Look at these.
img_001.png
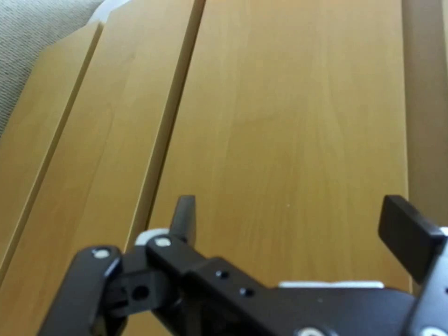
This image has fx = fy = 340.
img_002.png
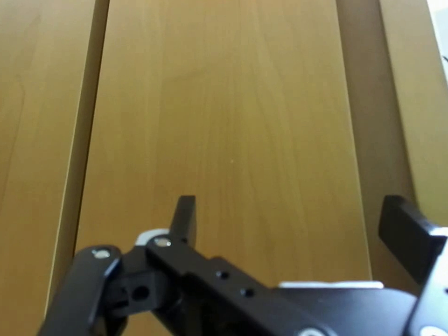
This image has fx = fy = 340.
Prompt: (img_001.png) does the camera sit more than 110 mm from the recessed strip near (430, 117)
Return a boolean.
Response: true

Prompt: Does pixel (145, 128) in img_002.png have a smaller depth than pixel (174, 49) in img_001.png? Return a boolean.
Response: true

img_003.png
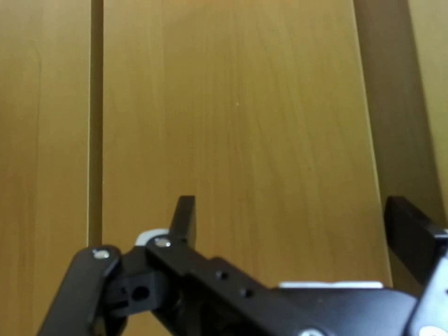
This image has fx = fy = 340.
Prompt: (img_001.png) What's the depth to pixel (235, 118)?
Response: 292 mm

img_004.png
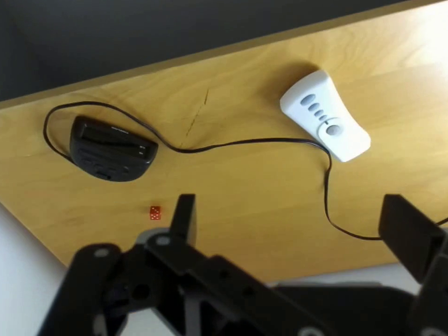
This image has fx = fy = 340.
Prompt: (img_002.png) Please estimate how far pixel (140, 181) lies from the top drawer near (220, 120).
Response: 73 mm

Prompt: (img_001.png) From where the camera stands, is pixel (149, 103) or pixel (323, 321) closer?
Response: pixel (323, 321)

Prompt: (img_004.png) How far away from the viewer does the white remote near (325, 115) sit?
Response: 375 mm

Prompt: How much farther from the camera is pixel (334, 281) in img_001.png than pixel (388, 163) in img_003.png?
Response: 36 mm

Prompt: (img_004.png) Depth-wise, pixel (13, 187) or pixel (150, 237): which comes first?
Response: pixel (150, 237)

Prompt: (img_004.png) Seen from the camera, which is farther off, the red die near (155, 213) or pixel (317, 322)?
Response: the red die near (155, 213)

